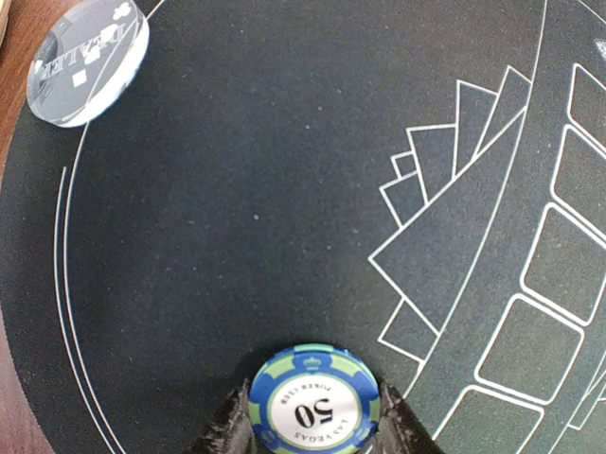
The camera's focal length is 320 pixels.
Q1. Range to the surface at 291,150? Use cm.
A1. ~9.4 cm

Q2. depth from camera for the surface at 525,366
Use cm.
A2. ~9.2 cm

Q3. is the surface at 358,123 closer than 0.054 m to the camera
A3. no

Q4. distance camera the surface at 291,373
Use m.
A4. ~0.084 m

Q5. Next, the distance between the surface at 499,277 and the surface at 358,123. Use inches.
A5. ~2.7 in

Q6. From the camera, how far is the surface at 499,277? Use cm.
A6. ~9.3 cm

